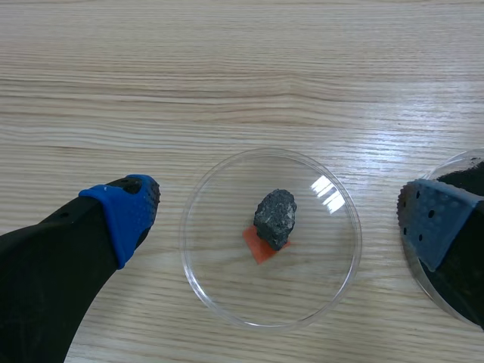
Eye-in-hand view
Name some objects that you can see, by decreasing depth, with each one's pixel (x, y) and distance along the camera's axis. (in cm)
- clear petri dish: [463, 161]; 16.2 cm
- orange paper piece: [262, 251]; 15.9 cm
- clear petri dish: [302, 281]; 15.3 cm
- dark gray rock: [274, 219]; 14.9 cm

